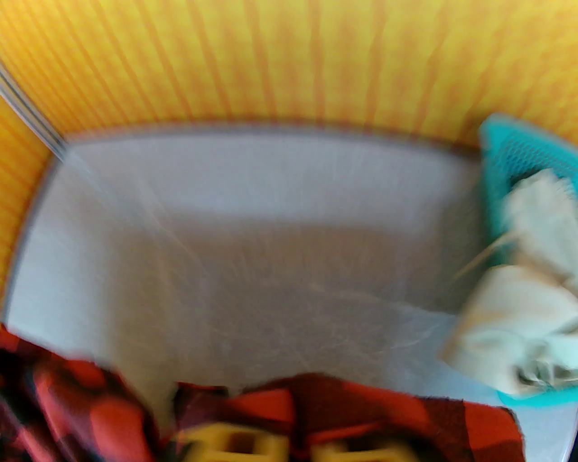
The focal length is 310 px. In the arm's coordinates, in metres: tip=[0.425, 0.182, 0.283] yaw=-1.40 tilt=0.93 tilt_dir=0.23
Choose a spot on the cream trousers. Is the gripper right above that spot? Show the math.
Cream trousers: at (532, 316)
Spot straight below the gripper: (293, 394)
Error right in the picture: about 0.187 m
Error up in the picture: about 0.027 m
Picture right, in the arm's axes = (cos(yaw), sin(yaw)) = (cos(-1.40), sin(-1.40)) = (0.170, -0.985)
Picture up, in the arm's axes = (-sin(yaw), cos(yaw)) = (0.985, 0.170)
Move = error right * picture right + error up * picture up = 0.187 * (0.170, -0.985) + 0.027 * (0.985, 0.170) = (0.058, -0.180) m
New position = tip + move = (0.425, 0.182) + (0.058, -0.180) = (0.483, 0.002) m
Length of the move = sqrt(0.058^2 + (-0.180)^2) = 0.189 m
Lined up (within 0.02 m)? 0.189 >= 0.02, so no
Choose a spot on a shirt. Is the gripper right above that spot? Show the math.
Shirt: at (361, 406)
Spot straight below the gripper: (293, 394)
Error right in the picture: about 0.020 m
Error up in the picture: about -0.004 m
Picture right, in the arm's axes = (cos(yaw), sin(yaw)) = (cos(-1.40), sin(-1.40)) = (0.170, -0.985)
Picture up, in the arm's axes = (-sin(yaw), cos(yaw)) = (0.985, 0.170)
Move = error right * picture right + error up * picture up = 0.020 * (0.170, -0.985) + (-0.004) * (0.985, 0.170) = (-0.001, -0.020) m
New position = tip + move = (0.425, 0.182) + (-0.001, -0.020) = (0.424, 0.162) m
Length of the move = sqrt((-0.001)^2 + (-0.020)^2) = 0.02002 m
Lined up (within 0.02 m)? 0.02002 >= 0.02, so no
